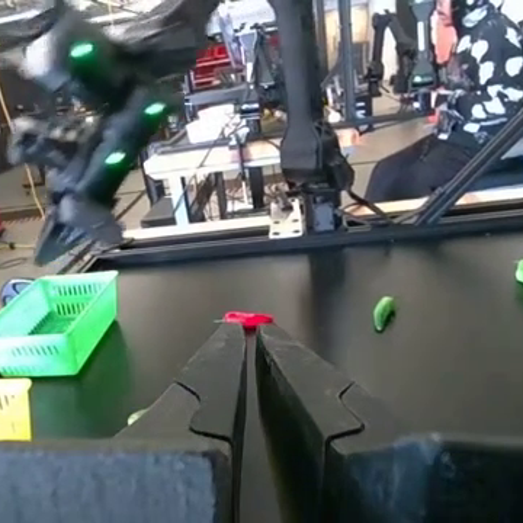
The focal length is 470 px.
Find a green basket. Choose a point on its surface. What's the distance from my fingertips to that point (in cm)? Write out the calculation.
Where the fingertips would meet: pixel (254, 347), depth: about 11.0 cm
Green basket: pixel (38, 339), depth: about 45.9 cm
Forward = object depth - fingertip depth = 45.9 - 11.0 = 34.9 cm
Right of the fingertips: about -17.9 cm
Down from the fingertips: about 5.3 cm
Distance = sqrt(forward^2 + right^2 + down^2) = sqrt(34.9^2 + (-17.9)^2 + 5.3^2) = 39.6 cm
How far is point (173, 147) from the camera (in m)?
1.85
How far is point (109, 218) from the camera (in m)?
0.41
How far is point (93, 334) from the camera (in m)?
0.52
